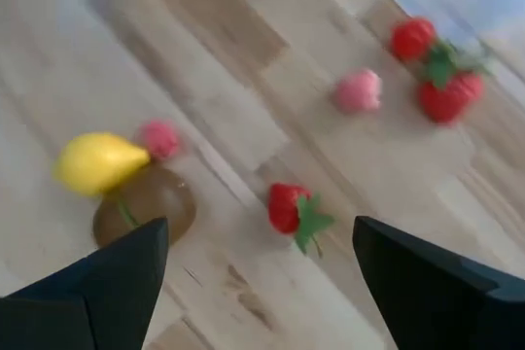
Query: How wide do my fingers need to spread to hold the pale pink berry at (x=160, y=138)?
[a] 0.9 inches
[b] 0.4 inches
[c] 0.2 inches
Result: a
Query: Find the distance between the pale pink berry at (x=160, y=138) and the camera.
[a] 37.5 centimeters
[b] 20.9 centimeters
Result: b
